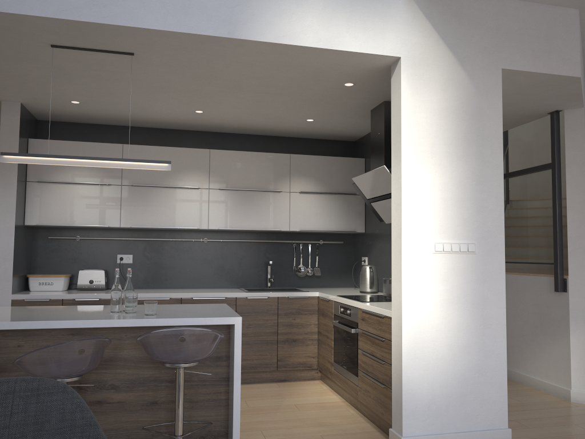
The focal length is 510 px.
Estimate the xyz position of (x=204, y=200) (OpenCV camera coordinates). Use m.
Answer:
(-0.87, -0.19, 4.99)

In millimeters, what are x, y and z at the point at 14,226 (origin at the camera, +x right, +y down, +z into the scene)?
(-2363, 56, 4308)

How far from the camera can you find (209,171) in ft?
16.5

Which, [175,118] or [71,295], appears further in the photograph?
[175,118]

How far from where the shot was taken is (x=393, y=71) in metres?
3.39

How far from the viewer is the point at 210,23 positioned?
118 inches

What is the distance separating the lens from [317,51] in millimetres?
3218

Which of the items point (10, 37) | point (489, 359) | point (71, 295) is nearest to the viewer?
point (10, 37)

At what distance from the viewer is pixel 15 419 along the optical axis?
1.25 m

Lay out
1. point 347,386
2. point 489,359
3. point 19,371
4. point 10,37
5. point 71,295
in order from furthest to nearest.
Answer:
point 71,295 > point 347,386 > point 489,359 > point 10,37 > point 19,371

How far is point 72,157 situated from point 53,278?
1.98 metres

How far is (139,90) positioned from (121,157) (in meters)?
0.99

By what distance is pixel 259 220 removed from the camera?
5.11 meters

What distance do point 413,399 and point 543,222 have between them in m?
2.37

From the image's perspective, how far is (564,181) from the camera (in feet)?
28.1

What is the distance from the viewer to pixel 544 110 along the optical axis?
175 inches

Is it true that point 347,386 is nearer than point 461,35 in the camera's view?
No

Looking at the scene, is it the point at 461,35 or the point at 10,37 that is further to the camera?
the point at 461,35

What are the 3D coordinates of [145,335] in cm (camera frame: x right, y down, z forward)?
(-77, 61, 265)

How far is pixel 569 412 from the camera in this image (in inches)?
156

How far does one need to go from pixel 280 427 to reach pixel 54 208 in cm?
284

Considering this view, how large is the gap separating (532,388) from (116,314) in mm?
3799

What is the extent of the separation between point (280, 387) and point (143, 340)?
225cm
